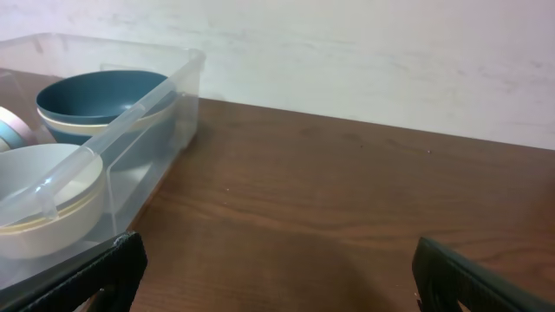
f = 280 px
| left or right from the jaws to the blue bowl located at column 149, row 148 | left |
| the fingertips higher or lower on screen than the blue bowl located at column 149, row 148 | lower |
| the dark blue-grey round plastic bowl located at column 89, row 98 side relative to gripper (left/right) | left |
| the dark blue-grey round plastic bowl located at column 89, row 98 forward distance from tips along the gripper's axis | 0.329 m |
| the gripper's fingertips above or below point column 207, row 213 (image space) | below |
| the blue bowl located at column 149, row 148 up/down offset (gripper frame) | 0.056 m down |
